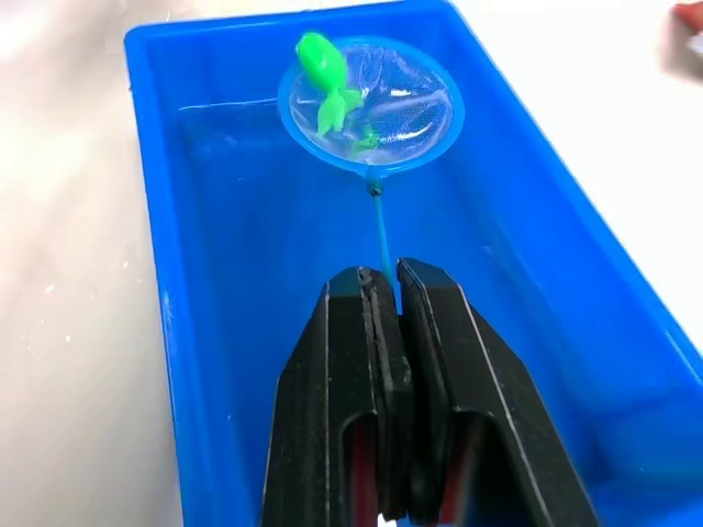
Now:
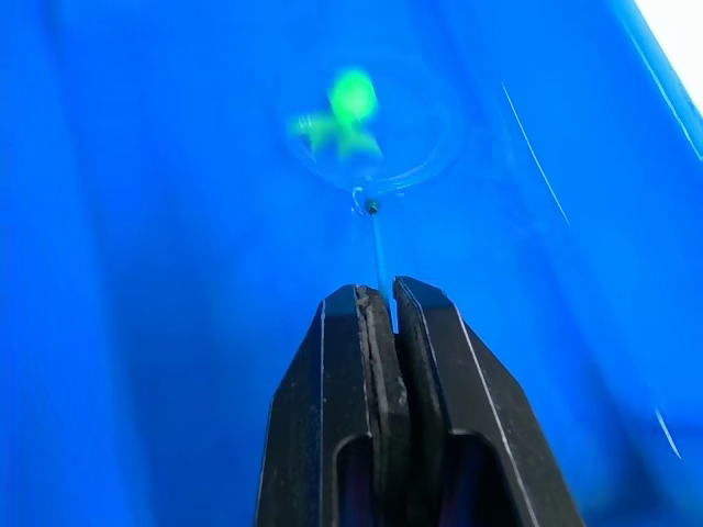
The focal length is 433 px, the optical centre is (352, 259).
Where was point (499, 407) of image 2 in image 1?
on the gripper
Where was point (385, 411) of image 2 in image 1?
on the gripper
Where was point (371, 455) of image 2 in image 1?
on the gripper
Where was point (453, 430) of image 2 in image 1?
on the gripper
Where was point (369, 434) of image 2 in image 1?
on the gripper
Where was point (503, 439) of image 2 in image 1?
on the gripper
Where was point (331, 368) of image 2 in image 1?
on the gripper
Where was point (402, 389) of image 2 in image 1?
on the gripper
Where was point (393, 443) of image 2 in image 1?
on the gripper
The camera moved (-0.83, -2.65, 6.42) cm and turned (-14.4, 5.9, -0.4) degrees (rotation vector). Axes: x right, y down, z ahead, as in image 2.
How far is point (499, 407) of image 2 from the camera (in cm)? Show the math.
Match in image 1: it moves with the camera, so can't triangulate
Depth by eye ≈ 5.8 cm
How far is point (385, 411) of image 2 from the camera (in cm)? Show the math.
Match in image 1: it moves with the camera, so can't triangulate
Depth by eye ≈ 6.0 cm
